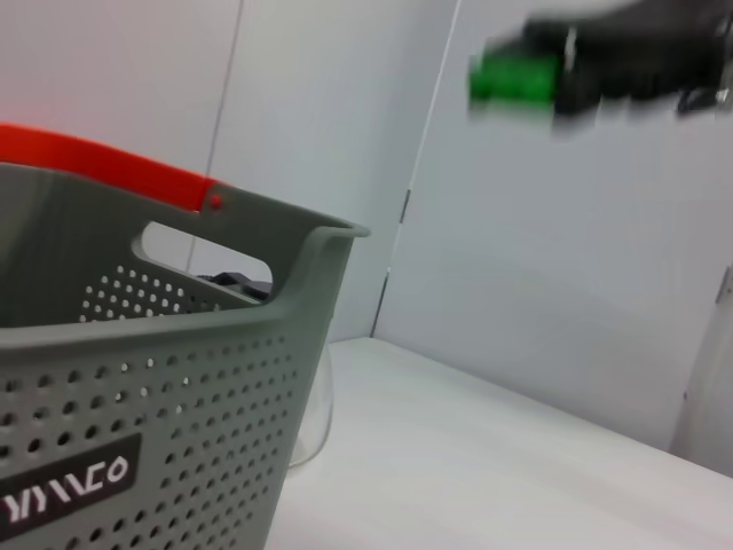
At what distance from the camera does pixel (x=613, y=489) appear (mm)? Tell me briefly. I'd say 643 millimetres.
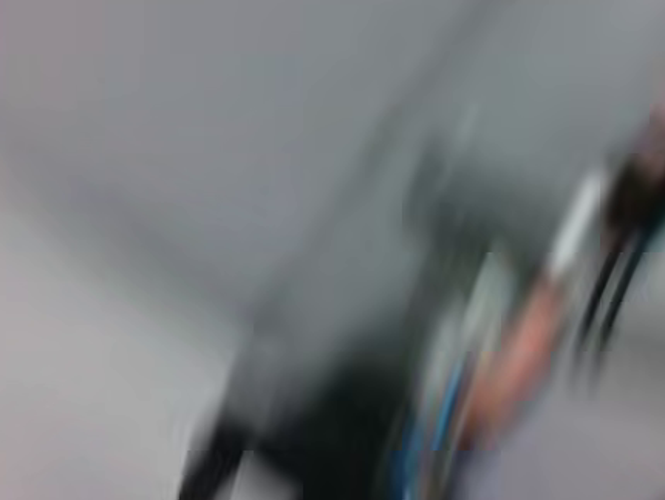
At what distance from the camera does pixel (x=240, y=95) appear (mm)? Tell me briefly. I'd say 810 millimetres.
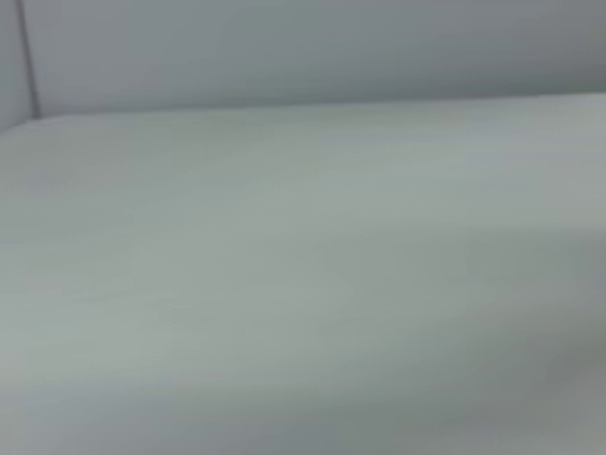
At what distance from the camera does pixel (x=226, y=334) appear (mm)? Tell me briefly. I'd say 477 millimetres.
